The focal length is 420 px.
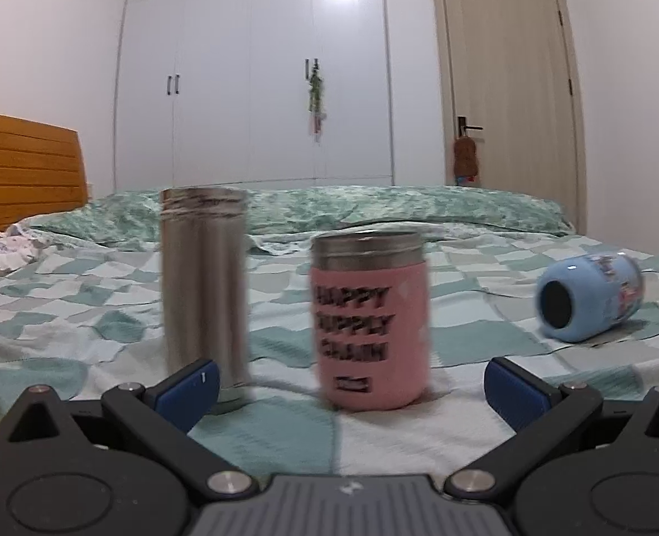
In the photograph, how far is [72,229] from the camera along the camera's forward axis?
1150 mm

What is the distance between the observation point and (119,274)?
814mm

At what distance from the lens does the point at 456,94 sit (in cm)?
218.3

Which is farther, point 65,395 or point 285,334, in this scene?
point 285,334

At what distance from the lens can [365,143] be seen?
224.8cm

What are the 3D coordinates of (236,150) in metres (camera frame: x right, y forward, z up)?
(-0.538, 2.288, 0.667)

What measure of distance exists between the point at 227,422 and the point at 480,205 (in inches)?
41.30

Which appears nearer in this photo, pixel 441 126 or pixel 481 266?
pixel 481 266

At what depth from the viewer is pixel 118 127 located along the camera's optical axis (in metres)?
2.302

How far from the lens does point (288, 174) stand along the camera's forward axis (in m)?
2.293

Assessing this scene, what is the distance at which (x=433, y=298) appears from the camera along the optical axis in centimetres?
52.2

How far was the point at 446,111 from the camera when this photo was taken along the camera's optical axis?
220.1 centimetres

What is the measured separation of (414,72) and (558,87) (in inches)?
36.78

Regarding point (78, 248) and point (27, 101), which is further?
point (27, 101)

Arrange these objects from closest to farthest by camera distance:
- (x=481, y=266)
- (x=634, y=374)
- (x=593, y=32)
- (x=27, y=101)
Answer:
(x=634, y=374) < (x=481, y=266) < (x=27, y=101) < (x=593, y=32)

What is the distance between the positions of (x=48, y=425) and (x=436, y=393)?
247 mm

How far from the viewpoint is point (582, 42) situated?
201.2cm

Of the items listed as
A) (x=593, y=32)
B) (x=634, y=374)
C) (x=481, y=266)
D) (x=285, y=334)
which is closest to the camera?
(x=634, y=374)

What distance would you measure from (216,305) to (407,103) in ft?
7.286

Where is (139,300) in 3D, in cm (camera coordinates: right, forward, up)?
(-28.5, 58.1, -5.0)

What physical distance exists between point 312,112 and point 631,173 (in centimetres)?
182.3

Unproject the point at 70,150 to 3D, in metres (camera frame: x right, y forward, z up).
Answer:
(-1.353, 1.805, 0.595)

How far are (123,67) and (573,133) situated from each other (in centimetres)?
289.9
